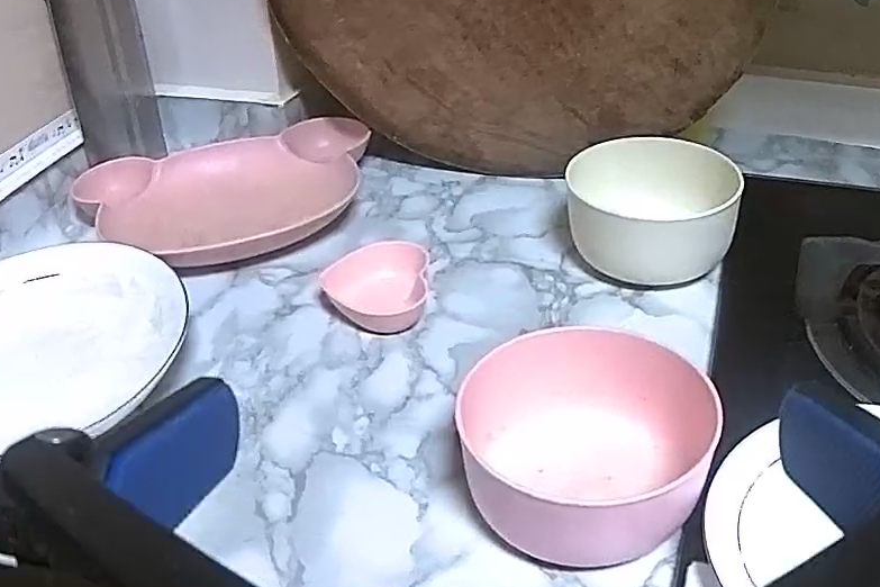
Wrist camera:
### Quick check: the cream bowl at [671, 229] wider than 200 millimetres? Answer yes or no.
No.

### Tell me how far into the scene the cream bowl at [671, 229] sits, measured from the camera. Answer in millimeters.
477 millimetres.

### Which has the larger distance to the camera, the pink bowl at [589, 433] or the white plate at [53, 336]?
The white plate.

